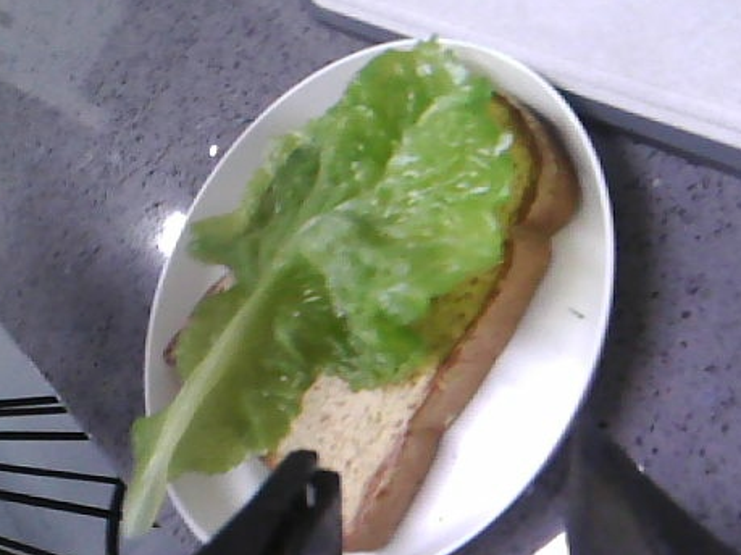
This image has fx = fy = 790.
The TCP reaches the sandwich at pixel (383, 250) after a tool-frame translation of 1.7 cm left, 0.5 cm up and 10.4 cm forward.
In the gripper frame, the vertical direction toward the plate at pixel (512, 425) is down.
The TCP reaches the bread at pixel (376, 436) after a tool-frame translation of 2.0 cm left, 5.0 cm down and 10.1 cm forward.
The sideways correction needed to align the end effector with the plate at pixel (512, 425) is 1.8 cm right.
